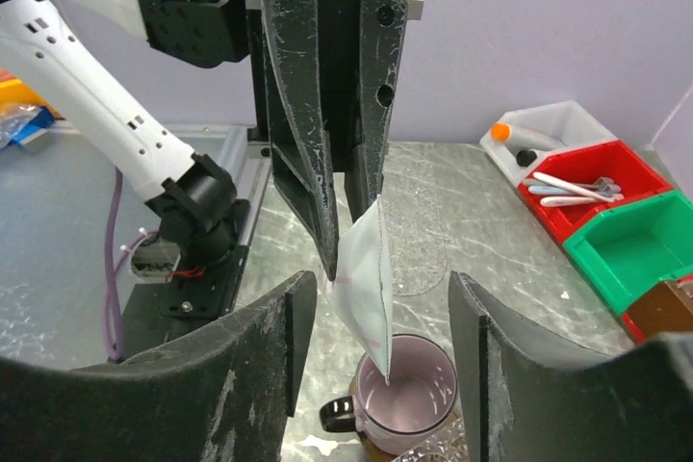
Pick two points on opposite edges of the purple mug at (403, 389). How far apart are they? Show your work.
True span ≈ 9.8 cm
Edges: (367, 435), (438, 346)
Span in the image = √((438 - 367)² + (435 - 346)²) = 114 px
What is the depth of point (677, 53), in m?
0.675
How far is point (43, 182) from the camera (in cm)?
63.8
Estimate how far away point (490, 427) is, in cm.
8.4
